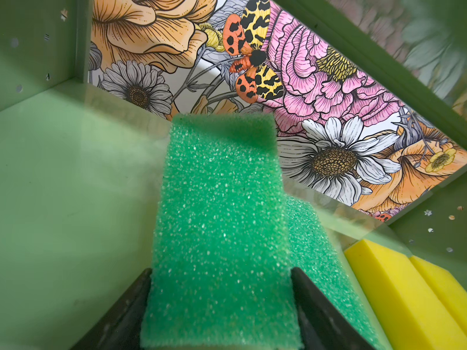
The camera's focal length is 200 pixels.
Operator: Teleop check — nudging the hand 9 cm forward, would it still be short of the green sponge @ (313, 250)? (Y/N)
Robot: N
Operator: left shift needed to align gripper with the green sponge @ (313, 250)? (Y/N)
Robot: N
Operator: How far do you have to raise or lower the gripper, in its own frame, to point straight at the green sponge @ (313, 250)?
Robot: down 3.7 cm
